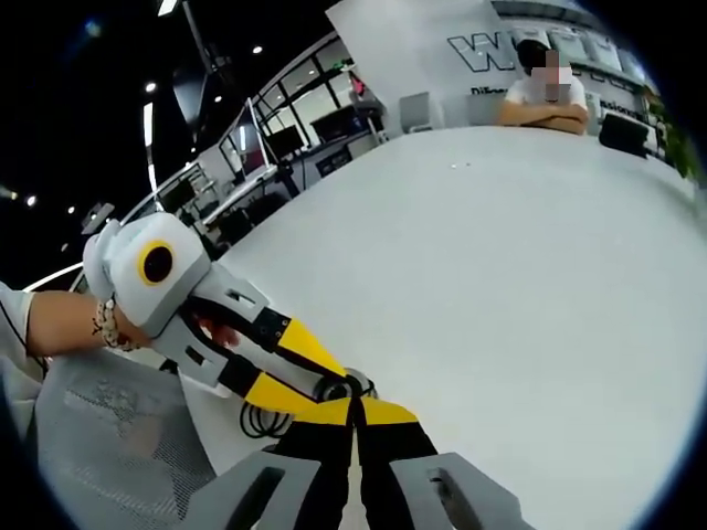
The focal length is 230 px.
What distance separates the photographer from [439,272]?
0.691ft

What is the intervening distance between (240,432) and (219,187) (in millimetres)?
5198

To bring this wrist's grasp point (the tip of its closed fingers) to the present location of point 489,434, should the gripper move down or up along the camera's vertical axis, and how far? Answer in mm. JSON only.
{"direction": "down", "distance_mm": 25}

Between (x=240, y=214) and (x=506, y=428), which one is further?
(x=240, y=214)

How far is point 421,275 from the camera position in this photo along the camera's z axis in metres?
0.22

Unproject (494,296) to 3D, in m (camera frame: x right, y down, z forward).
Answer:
(0.111, 0.012, 0.165)

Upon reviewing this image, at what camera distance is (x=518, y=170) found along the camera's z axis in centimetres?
31.5

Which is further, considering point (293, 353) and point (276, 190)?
point (276, 190)

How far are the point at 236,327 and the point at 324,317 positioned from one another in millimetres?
90

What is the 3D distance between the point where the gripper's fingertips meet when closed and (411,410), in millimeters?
36

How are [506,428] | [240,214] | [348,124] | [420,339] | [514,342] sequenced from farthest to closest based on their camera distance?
[240,214], [348,124], [420,339], [514,342], [506,428]

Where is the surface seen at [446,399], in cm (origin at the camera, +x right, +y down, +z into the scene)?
(5.6, 7.3, 12.5)

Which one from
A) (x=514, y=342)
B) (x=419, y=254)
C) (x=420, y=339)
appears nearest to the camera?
(x=514, y=342)

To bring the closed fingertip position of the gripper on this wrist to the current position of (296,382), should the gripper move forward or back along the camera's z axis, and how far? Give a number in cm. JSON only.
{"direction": "forward", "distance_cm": 4.9}

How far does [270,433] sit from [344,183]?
0.57 metres

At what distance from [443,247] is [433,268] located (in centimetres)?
3.5

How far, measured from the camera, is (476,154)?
440mm

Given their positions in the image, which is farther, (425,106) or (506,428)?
(425,106)

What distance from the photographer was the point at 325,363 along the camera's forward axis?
0.14 meters

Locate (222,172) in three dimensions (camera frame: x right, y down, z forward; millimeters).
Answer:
(-2844, -2332, 4005)

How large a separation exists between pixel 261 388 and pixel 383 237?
8.97 inches

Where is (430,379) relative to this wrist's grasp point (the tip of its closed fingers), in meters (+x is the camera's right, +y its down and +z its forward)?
(0.045, 0.002, 0.014)

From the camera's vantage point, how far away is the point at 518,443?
0.08 metres

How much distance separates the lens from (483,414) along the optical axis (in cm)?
10.7

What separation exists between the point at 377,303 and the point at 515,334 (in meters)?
0.12

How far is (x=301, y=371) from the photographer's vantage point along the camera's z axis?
0.18 metres

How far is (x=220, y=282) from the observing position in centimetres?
14.4
